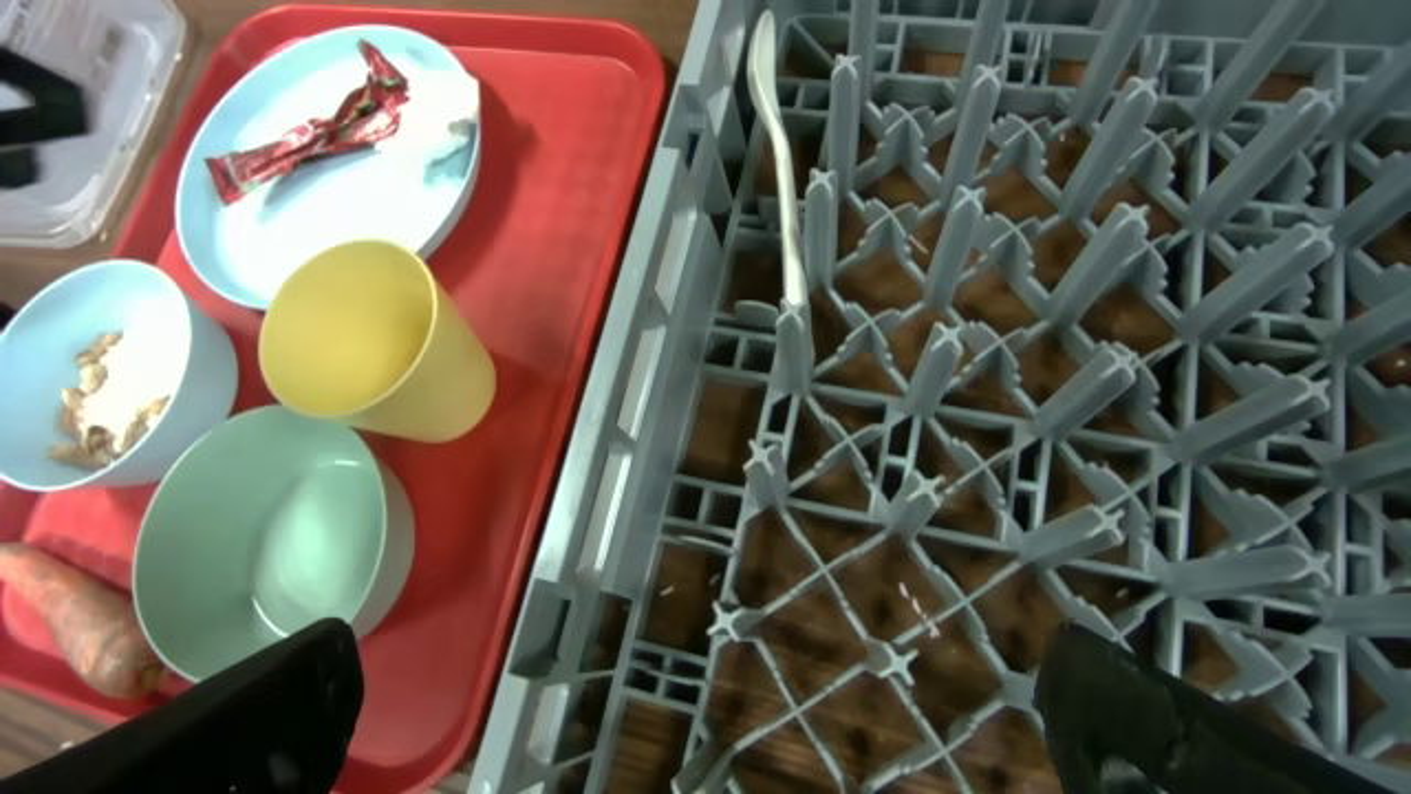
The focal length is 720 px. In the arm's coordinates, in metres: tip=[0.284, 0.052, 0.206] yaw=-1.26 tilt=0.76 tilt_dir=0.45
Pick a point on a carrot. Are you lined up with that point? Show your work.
Carrot: at (84, 609)
Going straight down, the gripper lands at: (768, 644)
Error right in the image ≈ -0.311 m
Error up in the image ≈ 0.013 m
Image right, in the arm's axes = (cos(yaw), sin(yaw)) = (cos(-1.26), sin(-1.26)) = (0.306, -0.952)
Image up, in the arm's axes = (-sin(yaw), cos(yaw)) = (0.952, 0.306)
Move = error right * image right + error up * image up = -0.311 * (0.306, -0.952) + 0.013 * (0.952, 0.306) = (-0.083, 0.300) m
New position = tip + move = (0.284, 0.052) + (-0.083, 0.300) = (0.201, 0.352) m
Distance to move = sqrt((-0.083)^2 + 0.300^2) = 0.311 m
Lined up (within 0.02 m)? 0.311 >= 0.02, so no
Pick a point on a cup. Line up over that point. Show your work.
Cup: at (375, 356)
Going straight down, the gripper lands at: (768, 644)
Error right in the image ≈ -0.174 m
Error up in the image ≈ 0.123 m
Image right, in the arm's axes = (cos(yaw), sin(yaw)) = (cos(-1.26), sin(-1.26)) = (0.306, -0.952)
Image up, in the arm's axes = (-sin(yaw), cos(yaw)) = (0.952, 0.306)
Move = error right * image right + error up * image up = -0.174 * (0.306, -0.952) + 0.123 * (0.952, 0.306) = (0.064, 0.203) m
New position = tip + move = (0.284, 0.052) + (0.064, 0.203) = (0.348, 0.255) m
Distance to move = sqrt(0.064^2 + 0.203^2) = 0.213 m
Lined up to begin with (within 0.02 m)? 0.213 >= 0.02, so no
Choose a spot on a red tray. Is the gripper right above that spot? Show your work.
Red tray: at (569, 73)
Going straight down, the gripper lands at: (768, 644)
Error right in the image ≈ -0.106 m
Error up in the image ≈ 0.307 m
Image right, in the arm's axes = (cos(yaw), sin(yaw)) = (cos(-1.26), sin(-1.26)) = (0.306, -0.952)
Image up, in the arm's axes = (-sin(yaw), cos(yaw)) = (0.952, 0.306)
Move = error right * image right + error up * image up = -0.106 * (0.306, -0.952) + 0.307 * (0.952, 0.306) = (0.260, 0.195) m
New position = tip + move = (0.284, 0.052) + (0.260, 0.195) = (0.544, 0.247) m
Distance to move = sqrt(0.260^2 + 0.195^2) = 0.325 m
Lined up (within 0.02 m)? 0.325 >= 0.02, so no
